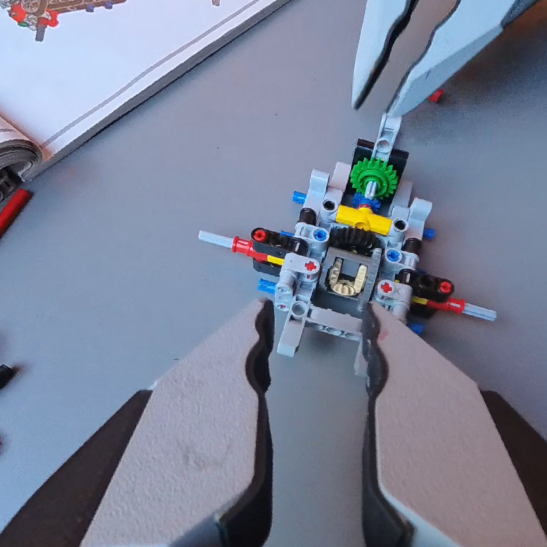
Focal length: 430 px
<question>From where the camera is, is pixel 66,34 the more distant one compared to pixel 150,485?
1: Yes
2: No</question>
<answer>1</answer>
<question>From where the camera is, is pixel 367,137 the more distant one compared to pixel 386,126?
1: Yes
2: No</question>
<answer>1</answer>
<question>From where the camera is, is pixel 473,114 the more distant one compared to pixel 164,270?
1: Yes
2: No</question>
<answer>1</answer>
<question>quick q: pixel 528,155 under 10 cm from the cam?
1: Yes
2: No</question>
<answer>2</answer>
<question>Say how far pixel 150,485 is from pixel 528,155.
1: 27 cm
2: 46 cm
3: 78 cm</question>
<answer>1</answer>
<question>what's the real distance pixel 164,270 to pixel 473,114
1: 52 cm
2: 83 cm
3: 33 cm
4: 21 cm</question>
<answer>4</answer>
<question>distance from pixel 367,137 to pixel 66,34?
1: 8 cm
2: 17 cm</question>
<answer>2</answer>
